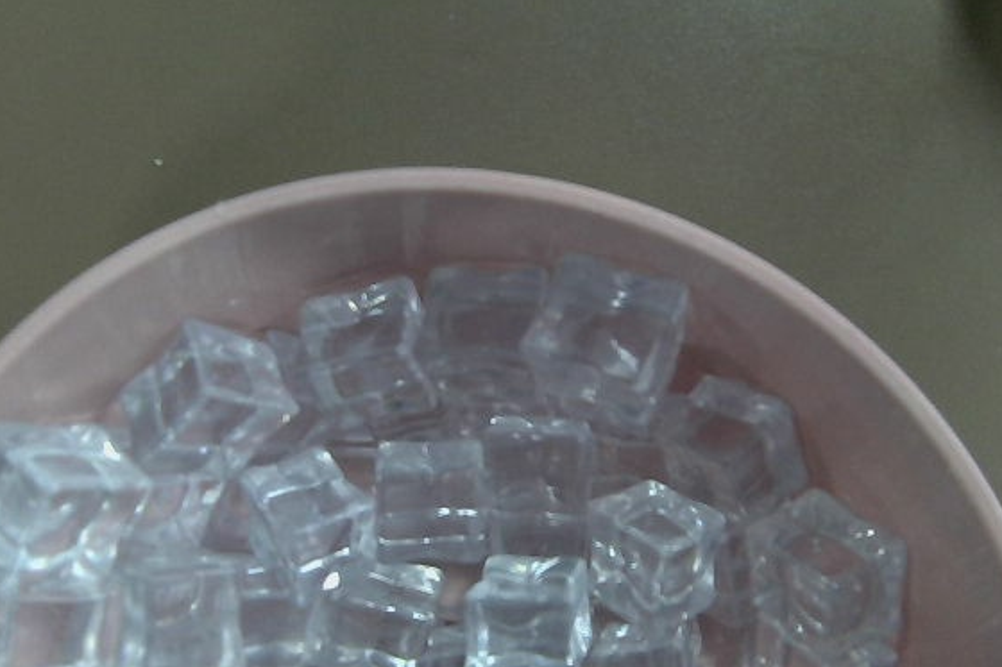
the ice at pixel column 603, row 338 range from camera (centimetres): 15.3
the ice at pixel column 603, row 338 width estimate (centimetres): 2.8
